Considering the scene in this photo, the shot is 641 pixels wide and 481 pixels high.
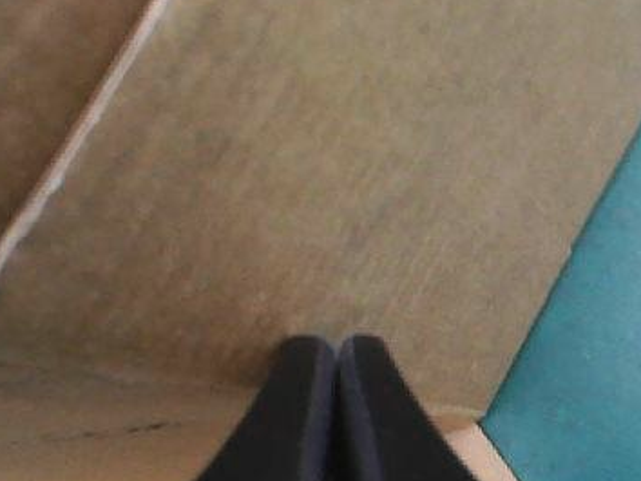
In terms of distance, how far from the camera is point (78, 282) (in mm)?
87

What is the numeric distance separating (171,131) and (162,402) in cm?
4.6

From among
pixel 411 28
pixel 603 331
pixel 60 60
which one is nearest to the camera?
pixel 60 60

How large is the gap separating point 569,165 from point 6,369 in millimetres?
140

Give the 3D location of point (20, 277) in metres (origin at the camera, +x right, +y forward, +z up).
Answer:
(-0.027, 0.081, -0.003)

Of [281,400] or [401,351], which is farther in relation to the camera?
[401,351]

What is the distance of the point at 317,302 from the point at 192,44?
0.05 metres

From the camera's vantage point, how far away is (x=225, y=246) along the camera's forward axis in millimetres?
103

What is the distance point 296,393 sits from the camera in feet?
0.33

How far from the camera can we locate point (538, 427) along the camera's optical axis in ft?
0.76

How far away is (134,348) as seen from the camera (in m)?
0.10

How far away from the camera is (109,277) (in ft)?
0.29

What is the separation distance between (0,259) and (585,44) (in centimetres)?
12.3

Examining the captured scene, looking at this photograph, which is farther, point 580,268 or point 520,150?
point 580,268

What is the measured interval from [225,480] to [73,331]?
0.02 meters

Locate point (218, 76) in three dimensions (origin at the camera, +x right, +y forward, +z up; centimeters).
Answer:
(-1.0, 8.8, 1.6)

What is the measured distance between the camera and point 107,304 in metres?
0.09

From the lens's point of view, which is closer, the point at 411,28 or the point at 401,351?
the point at 411,28

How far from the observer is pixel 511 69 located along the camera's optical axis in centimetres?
14.4

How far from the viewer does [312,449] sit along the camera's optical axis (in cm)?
9.2

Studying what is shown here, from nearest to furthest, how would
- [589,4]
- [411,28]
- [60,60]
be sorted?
1. [60,60]
2. [411,28]
3. [589,4]

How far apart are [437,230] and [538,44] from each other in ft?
0.12

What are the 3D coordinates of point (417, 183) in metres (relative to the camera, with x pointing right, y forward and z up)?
(0.015, 0.136, 0.009)
